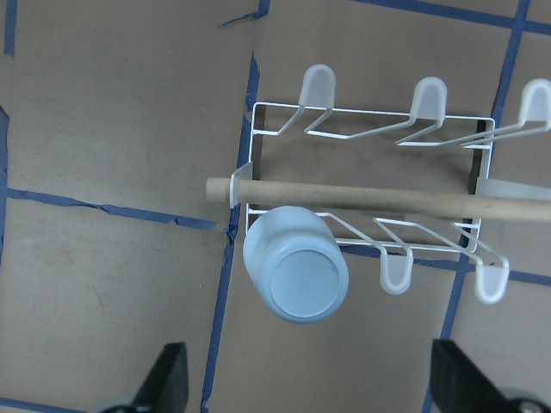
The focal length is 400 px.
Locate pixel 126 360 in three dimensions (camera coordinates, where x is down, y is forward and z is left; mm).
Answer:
(169, 429, 166)

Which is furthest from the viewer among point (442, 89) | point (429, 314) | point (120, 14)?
point (429, 314)

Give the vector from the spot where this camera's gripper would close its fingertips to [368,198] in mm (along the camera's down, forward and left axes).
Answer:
(-63, 61, -38)

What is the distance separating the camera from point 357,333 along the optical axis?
1.376 feet

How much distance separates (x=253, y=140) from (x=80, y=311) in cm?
25.9

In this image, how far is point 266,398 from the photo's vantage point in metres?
0.433

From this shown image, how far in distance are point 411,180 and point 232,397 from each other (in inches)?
11.76

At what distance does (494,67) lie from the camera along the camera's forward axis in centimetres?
37.4

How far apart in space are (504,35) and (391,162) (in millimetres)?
155

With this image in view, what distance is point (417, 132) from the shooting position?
1.263 ft

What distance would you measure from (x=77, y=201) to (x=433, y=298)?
14.83 inches

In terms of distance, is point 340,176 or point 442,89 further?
point 340,176

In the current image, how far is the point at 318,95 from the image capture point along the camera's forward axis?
0.761 ft

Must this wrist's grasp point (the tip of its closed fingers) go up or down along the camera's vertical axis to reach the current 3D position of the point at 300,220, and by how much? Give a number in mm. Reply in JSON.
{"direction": "up", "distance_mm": 49}

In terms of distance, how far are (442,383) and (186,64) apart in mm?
344

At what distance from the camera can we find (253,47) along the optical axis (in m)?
0.376

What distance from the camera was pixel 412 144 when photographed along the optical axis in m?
0.386

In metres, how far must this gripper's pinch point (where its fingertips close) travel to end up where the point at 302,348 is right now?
0.280

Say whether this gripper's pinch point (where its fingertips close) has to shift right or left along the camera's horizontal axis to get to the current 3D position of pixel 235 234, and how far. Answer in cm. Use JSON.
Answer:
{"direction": "left", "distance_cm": 5.7}

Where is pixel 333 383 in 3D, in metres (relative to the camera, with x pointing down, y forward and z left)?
(0.194, 0.429, -0.057)

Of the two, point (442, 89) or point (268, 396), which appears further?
point (268, 396)

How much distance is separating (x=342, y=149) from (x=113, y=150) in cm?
22.6

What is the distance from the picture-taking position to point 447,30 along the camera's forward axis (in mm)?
370

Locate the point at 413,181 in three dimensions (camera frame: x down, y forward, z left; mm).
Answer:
(-23, 392, -131)

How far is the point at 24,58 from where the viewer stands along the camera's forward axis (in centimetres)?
38.1

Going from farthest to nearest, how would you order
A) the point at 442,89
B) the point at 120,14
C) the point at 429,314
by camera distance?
the point at 429,314, the point at 120,14, the point at 442,89
